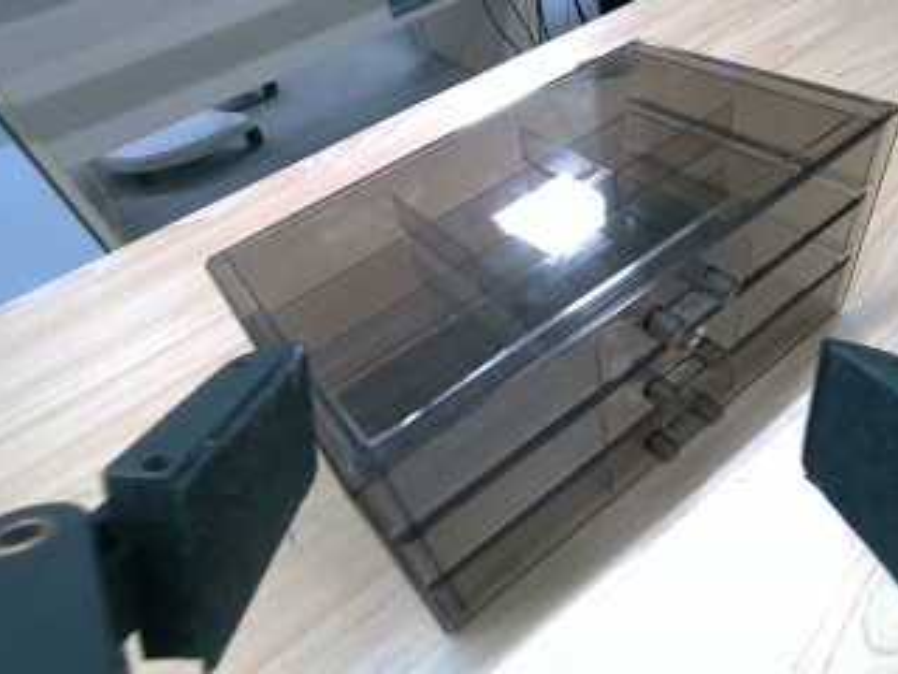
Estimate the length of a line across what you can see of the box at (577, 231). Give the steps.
Real size ≈ 16.2 cm
Edge pixels: (500, 114), (707, 425)
Size in the image = √((707 − 500)² + (425 − 114)²) = 374 px
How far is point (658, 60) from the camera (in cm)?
29.1
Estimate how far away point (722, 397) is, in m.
0.261
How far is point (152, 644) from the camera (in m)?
0.066
